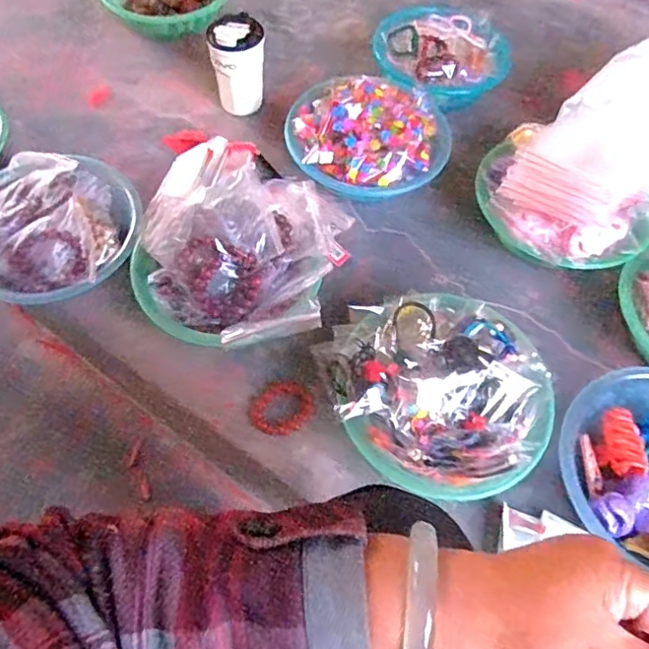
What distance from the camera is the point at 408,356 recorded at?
637 millimetres

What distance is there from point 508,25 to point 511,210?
457mm

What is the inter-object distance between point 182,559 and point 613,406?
1.860ft

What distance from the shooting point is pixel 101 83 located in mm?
942

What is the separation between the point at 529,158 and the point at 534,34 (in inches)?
15.66

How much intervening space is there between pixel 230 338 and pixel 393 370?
18.5cm

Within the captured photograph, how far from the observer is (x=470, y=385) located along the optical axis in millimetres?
615

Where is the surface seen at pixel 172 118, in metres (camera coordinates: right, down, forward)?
(-0.252, -0.342, 0.926)

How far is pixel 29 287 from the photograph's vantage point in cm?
70.4

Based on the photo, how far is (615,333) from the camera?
769mm

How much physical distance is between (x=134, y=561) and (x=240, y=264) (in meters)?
0.430

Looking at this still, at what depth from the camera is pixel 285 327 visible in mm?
641

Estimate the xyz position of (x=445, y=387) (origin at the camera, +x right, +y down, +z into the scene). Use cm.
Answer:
(12.7, 6.6, 60.8)

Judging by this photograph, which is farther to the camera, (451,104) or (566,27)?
(566,27)

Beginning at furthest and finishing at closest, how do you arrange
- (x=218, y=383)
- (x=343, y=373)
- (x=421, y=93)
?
(x=421, y=93) > (x=218, y=383) > (x=343, y=373)

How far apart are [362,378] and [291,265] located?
0.169m

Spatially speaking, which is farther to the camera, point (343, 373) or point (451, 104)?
point (451, 104)

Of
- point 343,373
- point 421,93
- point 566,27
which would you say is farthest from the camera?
point 566,27

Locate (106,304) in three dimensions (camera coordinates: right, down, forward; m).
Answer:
(-0.279, -0.025, 0.718)

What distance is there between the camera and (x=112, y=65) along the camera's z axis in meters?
0.959

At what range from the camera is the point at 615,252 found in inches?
29.54

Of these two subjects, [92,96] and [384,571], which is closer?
[384,571]

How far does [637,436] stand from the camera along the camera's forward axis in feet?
2.170
